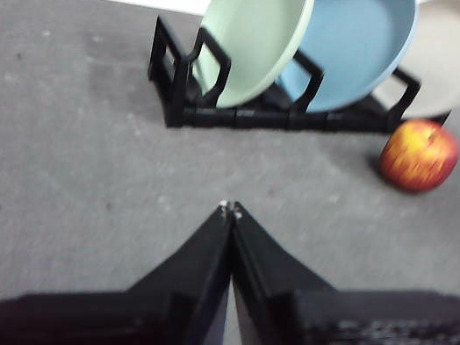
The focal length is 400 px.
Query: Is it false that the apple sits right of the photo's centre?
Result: No
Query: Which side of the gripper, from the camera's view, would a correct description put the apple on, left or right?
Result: Right
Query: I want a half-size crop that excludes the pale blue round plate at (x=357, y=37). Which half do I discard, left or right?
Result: Right
